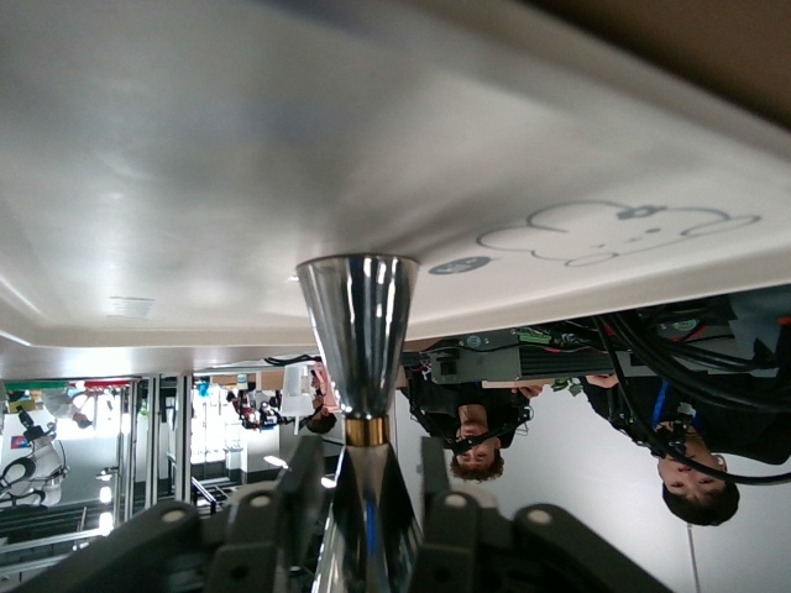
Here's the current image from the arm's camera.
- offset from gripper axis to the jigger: Left by 2 millimeters, up by 66 millimeters
